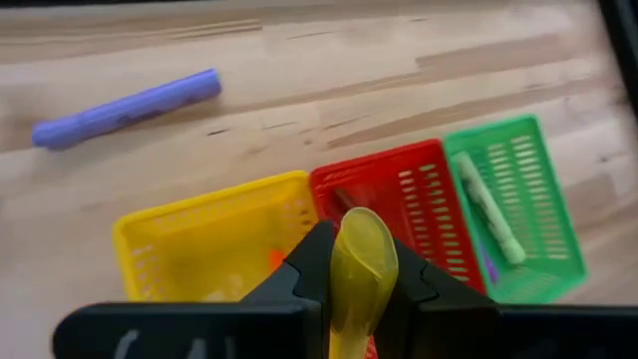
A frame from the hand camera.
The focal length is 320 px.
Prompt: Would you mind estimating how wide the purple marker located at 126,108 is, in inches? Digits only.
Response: 0.7

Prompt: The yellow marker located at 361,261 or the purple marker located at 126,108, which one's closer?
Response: yellow marker

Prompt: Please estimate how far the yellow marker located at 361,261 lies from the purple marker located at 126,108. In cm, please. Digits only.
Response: 20.7

